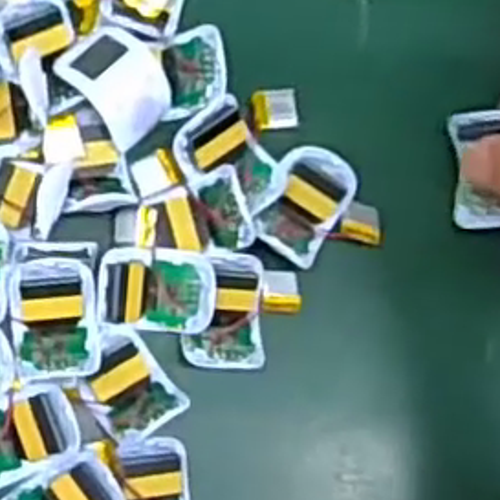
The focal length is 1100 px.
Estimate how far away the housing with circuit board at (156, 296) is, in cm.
39.5
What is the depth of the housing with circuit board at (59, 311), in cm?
38.9
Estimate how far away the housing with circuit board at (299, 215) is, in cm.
40.6
